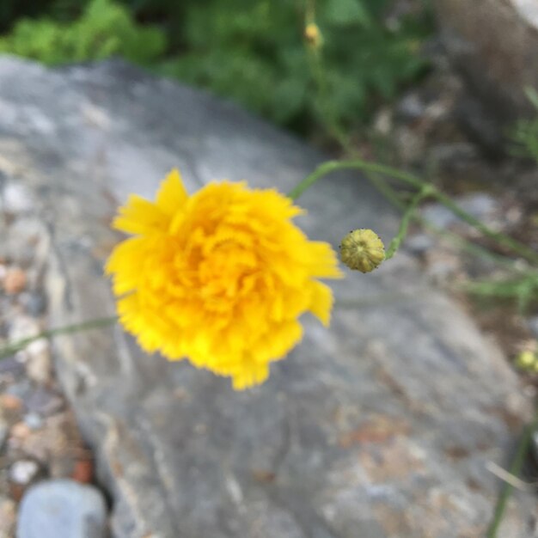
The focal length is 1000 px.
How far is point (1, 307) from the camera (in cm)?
27.3
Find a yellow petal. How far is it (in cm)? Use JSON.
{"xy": [171, 193], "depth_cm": 18.3}
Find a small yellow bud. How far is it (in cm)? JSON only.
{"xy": [362, 250], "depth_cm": 16.0}
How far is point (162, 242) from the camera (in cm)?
18.0
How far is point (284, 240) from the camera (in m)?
0.179
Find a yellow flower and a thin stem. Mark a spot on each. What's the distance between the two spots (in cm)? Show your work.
Yellow flower: at (219, 277), depth ≈ 18.3 cm
Thin stem: at (407, 220), depth ≈ 18.3 cm
Offset in the image plane ≈ 3.6 cm
Depth offset = 18.3 - 18.3 = 0.0 cm
Total distance = √(offset in the image plane² + depth offset²) = √(3.6² + 0.0²) = 3.6 cm
